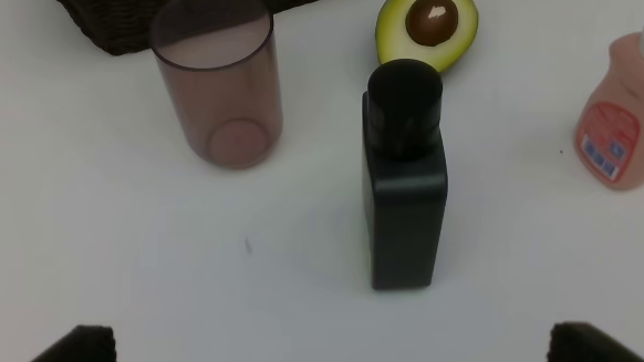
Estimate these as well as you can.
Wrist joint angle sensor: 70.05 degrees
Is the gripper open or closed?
It is open.
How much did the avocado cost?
Can't tell from the photo.
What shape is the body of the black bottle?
The black bottle's body is a tall rectangular block.
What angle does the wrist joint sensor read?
70.05 degrees
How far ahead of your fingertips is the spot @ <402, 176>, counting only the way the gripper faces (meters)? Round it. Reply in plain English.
That'd be 0.16 meters.
